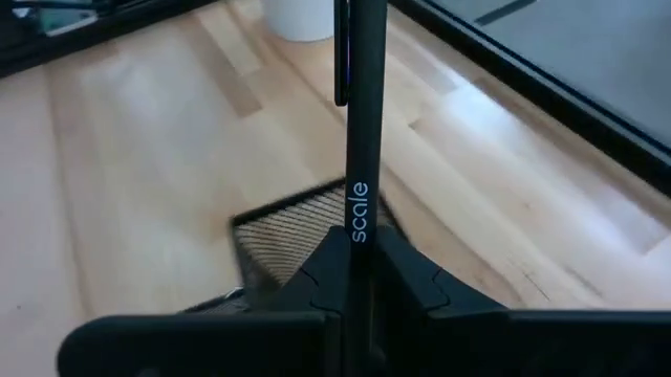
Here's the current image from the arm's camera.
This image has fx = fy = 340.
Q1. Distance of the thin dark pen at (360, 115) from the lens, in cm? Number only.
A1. 8.9

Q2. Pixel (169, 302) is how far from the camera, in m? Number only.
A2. 0.206

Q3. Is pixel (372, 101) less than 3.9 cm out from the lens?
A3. No.

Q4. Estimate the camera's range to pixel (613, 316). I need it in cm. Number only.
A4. 3.8

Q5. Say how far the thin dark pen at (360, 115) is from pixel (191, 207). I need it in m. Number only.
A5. 0.191

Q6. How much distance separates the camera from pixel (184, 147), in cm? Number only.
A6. 27.6

